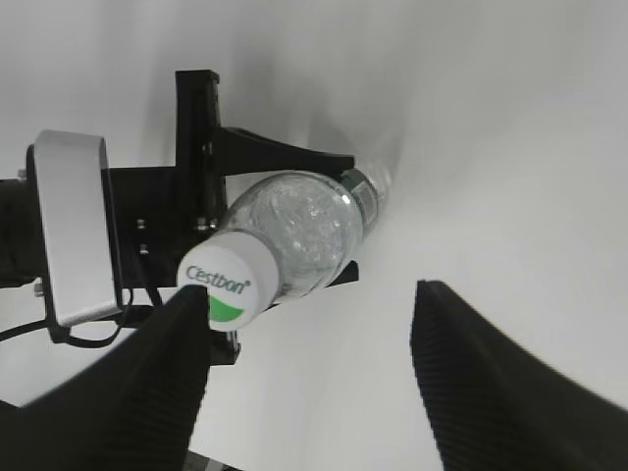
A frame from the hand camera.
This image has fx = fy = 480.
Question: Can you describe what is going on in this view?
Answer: A black robotic gripper reaches in from the left and is around a clear plastic bottle lying over a plain, pale grey surface. Two dark, blurry finger shapes stick up from the bottom edge of the view. The rest of the surface looks mostly empty.

Question: How far off is point column 177, row 316 from whoever took this picture? A rough figure will do.
Answer: 4 in.

Question: Find the distance between point column 553, row 81 and point column 508, row 208. A rough figure will do.
Answer: 3 in.

Question: Check which of the cap located at column 228, row 277 and point column 558, row 25 is farther from the camera.
Answer: Point column 558, row 25.

Question: Please compute the straight-line distance between the cap located at column 228, row 277 and point column 177, row 316. A rough figure will do.
Answer: 3 in.

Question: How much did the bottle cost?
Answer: Can't tell from the photo.

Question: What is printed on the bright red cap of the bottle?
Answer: The cap isn't red; it is white and green, with the word "Cestbon" on it.

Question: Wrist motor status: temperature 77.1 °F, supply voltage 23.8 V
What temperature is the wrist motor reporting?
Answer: 77.1 °F

